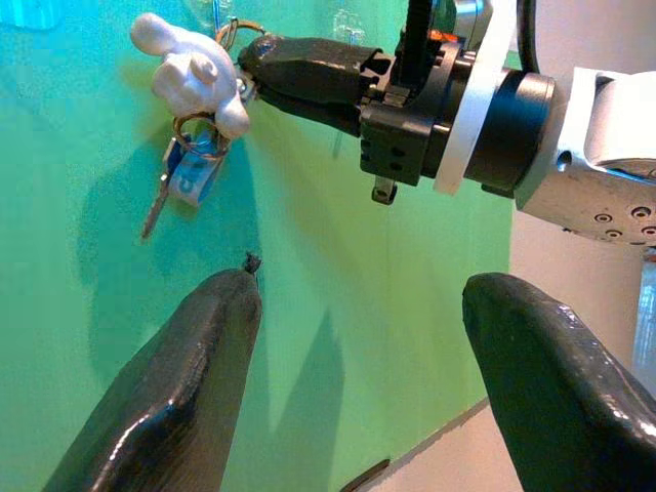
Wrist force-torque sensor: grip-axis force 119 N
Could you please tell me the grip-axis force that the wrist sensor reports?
119 N
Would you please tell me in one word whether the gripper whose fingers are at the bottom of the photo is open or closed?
Open
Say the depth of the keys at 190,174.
0.18 m.
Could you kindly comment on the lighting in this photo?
The scene is brightly lit, with visible shadows on the green surface.
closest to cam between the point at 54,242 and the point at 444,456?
The point at 54,242.
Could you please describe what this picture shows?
A robot arm with a dark gripper is at a bunch of keys with a small white figurine keychain over a green surface, while two dark fingertips of the camera's own gripper show in the foreground.
